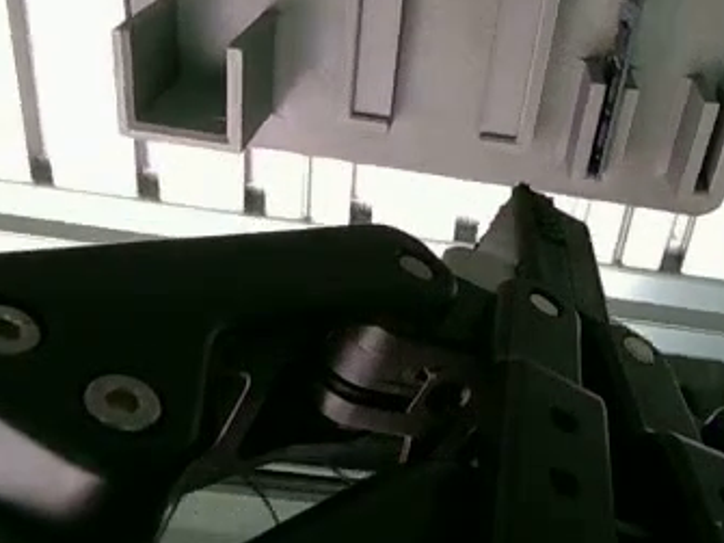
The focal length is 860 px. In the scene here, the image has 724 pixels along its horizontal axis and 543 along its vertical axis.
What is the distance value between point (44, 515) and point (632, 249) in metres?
0.27

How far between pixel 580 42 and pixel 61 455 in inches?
9.39

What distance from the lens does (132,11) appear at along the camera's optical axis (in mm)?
295

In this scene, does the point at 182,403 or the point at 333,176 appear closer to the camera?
the point at 182,403

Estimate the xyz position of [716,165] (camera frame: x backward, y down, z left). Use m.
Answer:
(-0.263, -0.034, -0.113)

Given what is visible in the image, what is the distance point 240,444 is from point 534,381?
3.4cm

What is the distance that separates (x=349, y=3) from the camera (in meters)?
0.27

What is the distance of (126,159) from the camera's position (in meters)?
0.33

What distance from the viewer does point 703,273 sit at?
1.024ft

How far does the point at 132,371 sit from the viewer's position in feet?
0.26

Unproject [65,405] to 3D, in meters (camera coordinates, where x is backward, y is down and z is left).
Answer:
(-0.075, 0.011, 0.024)

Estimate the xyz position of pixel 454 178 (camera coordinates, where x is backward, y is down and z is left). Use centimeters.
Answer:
(-30.4, -3.3, -3.3)

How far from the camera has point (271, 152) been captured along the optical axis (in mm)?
317

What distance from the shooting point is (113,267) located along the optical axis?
0.09 m

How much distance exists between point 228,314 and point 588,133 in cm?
19.7

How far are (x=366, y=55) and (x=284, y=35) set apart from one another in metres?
0.03

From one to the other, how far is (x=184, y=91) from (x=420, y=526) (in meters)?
0.24

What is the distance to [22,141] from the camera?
1.083 feet

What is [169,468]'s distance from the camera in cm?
7.3

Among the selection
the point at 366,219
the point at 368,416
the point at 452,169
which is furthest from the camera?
the point at 366,219

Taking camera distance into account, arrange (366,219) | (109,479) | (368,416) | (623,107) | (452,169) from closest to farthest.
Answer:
(109,479) < (368,416) < (623,107) < (452,169) < (366,219)

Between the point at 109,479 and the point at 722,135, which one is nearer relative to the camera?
the point at 109,479

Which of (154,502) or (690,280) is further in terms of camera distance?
(690,280)
